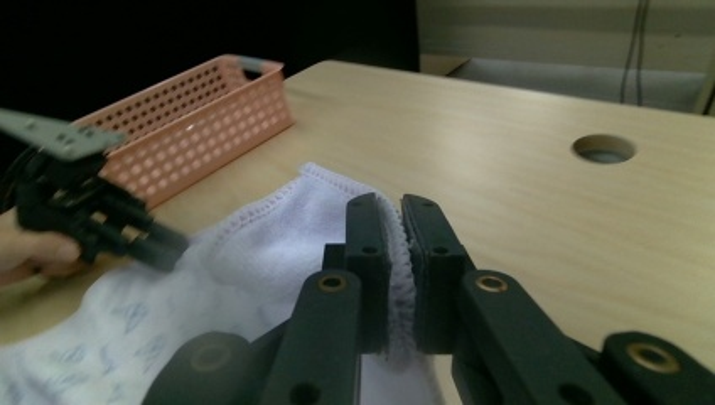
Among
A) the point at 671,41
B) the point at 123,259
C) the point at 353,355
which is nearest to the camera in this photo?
the point at 353,355

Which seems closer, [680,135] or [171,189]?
[680,135]

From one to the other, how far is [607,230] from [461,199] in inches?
4.38

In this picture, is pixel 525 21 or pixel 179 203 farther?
pixel 525 21

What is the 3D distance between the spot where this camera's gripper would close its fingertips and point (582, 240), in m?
0.22

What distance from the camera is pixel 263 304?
0.28 m

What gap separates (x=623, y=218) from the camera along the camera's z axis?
0.27 metres

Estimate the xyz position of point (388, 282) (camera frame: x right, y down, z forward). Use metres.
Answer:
(0.007, 0.018, 0.081)

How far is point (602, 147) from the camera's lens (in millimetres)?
341

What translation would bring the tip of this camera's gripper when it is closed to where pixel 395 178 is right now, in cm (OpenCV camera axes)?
(3.1, -3.1, 26.3)

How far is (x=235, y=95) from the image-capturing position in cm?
46.0

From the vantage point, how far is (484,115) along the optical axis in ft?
1.41

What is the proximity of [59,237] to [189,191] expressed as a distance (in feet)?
0.55

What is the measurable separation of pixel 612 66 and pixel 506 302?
149.9cm

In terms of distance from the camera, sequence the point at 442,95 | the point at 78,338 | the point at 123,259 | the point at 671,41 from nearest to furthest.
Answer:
the point at 78,338
the point at 123,259
the point at 442,95
the point at 671,41

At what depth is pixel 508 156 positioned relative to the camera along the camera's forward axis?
35.8 centimetres

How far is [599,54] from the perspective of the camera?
122.7 cm

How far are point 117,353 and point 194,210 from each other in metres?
0.18

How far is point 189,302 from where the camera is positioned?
296 mm

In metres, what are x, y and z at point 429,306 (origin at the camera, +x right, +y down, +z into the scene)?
(0.016, 0.023, 0.082)

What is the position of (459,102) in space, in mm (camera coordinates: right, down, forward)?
(131, -127, 467)

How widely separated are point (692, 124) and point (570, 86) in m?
1.33

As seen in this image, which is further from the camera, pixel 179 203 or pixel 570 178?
pixel 179 203

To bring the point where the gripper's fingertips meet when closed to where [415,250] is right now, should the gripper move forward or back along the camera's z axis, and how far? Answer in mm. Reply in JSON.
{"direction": "back", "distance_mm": 26}

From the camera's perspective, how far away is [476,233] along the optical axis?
29.2cm

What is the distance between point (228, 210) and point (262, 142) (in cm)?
14.1

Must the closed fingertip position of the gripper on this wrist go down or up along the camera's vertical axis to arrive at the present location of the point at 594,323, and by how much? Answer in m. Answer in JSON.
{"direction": "down", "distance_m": 0.066}
